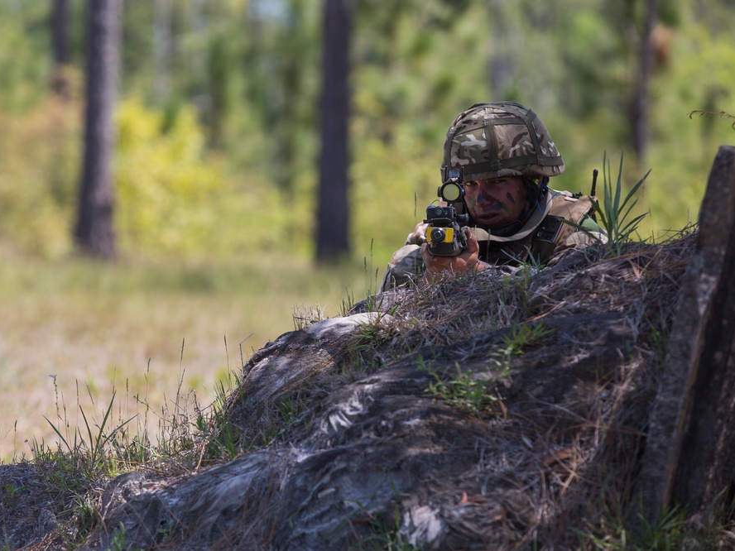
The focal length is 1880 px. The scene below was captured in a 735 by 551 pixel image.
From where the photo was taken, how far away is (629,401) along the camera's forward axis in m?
5.64

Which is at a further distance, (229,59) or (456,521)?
(229,59)

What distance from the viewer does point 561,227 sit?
26.7 feet

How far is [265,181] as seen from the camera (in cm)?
6257

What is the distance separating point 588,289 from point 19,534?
7.44 ft

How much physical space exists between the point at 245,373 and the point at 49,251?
1338 inches

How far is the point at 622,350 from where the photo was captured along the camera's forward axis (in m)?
5.86

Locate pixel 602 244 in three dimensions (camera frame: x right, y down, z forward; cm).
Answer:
(89, -12, 711)

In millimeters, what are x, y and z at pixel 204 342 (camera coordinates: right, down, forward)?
(-1553, 636, 17925)

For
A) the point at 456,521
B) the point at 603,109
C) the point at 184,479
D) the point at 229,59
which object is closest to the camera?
the point at 456,521

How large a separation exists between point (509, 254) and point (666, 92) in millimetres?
34963

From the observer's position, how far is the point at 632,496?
5385 millimetres

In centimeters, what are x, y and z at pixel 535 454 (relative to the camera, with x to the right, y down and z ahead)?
(50, 53, 557)

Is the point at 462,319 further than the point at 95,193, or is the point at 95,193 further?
the point at 95,193

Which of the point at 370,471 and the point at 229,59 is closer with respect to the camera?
the point at 370,471

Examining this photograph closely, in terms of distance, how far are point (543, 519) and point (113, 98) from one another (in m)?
27.2

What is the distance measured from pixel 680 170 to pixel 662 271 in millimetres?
35314

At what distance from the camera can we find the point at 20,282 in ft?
80.9

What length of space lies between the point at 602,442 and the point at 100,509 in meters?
1.97

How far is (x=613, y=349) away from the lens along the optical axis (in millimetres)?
5854

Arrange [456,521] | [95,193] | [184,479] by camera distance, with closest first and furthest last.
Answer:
[456,521] < [184,479] < [95,193]

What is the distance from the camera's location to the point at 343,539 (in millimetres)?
5555

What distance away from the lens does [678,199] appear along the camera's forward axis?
3499 centimetres
